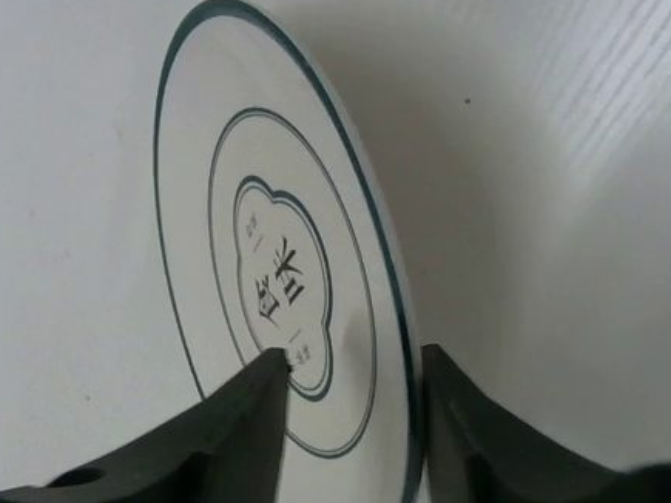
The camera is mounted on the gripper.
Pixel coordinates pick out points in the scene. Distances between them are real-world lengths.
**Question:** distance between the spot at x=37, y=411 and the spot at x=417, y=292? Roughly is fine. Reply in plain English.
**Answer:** Estimated: 31 centimetres.

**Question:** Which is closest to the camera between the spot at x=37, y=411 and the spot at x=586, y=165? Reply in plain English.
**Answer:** The spot at x=586, y=165, it seems.

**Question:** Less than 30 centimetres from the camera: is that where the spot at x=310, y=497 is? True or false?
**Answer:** true

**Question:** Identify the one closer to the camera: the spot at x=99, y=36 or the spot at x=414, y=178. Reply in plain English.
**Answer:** The spot at x=414, y=178, I think.

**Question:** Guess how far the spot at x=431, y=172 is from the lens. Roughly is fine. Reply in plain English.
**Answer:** Roughly 19 centimetres.

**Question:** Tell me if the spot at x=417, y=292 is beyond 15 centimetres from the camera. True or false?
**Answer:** true

